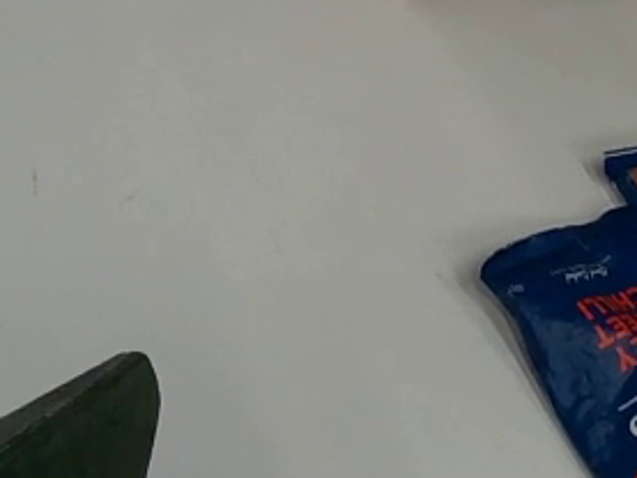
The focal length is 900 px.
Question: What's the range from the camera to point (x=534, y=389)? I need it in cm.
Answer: ~47.7 cm

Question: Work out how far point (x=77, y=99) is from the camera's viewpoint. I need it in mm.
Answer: ~510 mm

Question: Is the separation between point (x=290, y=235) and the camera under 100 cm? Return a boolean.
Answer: true

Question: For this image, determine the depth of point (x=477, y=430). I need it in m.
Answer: ~0.456 m

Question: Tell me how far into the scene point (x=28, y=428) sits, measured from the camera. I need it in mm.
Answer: ~112 mm

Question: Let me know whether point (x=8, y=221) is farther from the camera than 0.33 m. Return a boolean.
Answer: true

